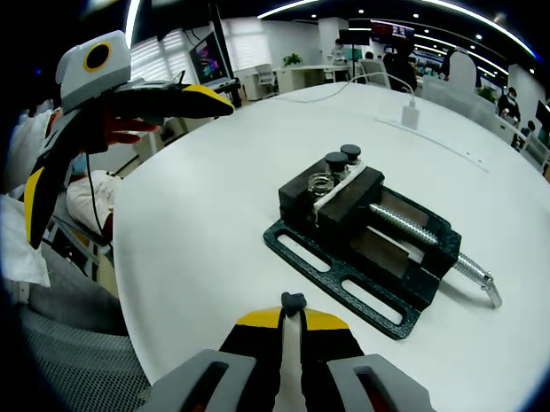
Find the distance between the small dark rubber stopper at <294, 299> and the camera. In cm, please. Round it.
12 cm

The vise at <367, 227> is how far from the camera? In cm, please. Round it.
14 cm

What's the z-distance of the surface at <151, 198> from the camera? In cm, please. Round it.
28 cm

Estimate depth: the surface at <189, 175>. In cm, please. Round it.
30 cm

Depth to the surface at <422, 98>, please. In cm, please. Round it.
60 cm

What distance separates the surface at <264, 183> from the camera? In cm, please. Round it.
24 cm

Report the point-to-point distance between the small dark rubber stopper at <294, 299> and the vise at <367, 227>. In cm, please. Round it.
8 cm

